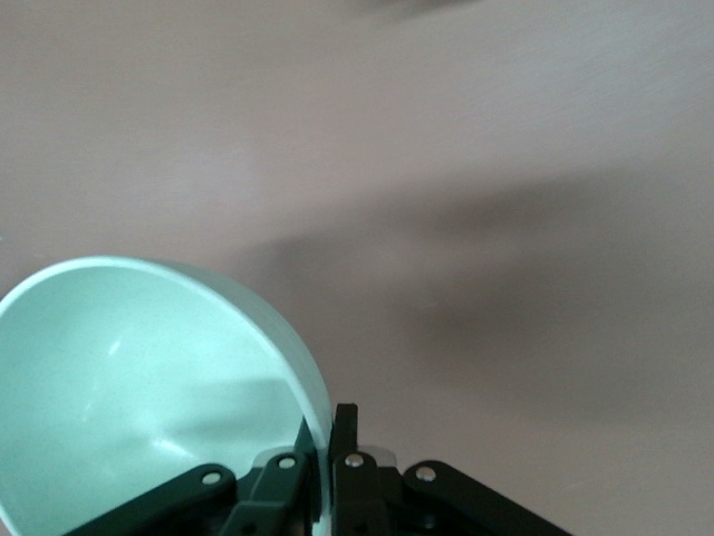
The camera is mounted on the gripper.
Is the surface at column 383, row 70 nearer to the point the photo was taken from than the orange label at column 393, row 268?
not found
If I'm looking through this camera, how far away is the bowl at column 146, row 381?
7.1 in
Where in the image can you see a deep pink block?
not found
